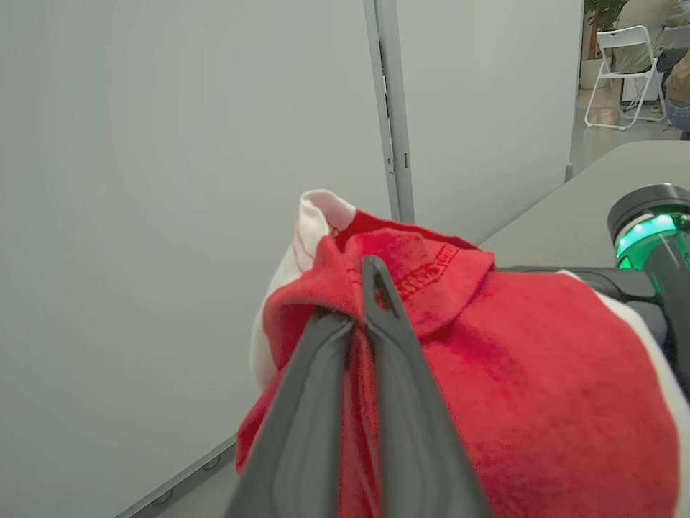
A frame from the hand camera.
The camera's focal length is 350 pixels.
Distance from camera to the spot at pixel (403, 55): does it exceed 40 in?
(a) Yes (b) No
(b) No
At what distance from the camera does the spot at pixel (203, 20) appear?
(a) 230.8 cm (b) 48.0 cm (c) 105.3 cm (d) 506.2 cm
(b) 48.0 cm
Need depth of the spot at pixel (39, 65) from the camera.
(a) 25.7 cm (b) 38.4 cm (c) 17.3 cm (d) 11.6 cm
(b) 38.4 cm
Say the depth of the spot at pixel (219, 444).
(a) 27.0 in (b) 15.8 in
(a) 27.0 in
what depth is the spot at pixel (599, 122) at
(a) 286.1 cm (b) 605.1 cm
(a) 286.1 cm
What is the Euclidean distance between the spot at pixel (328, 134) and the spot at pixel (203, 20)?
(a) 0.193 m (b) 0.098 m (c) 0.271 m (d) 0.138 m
(c) 0.271 m
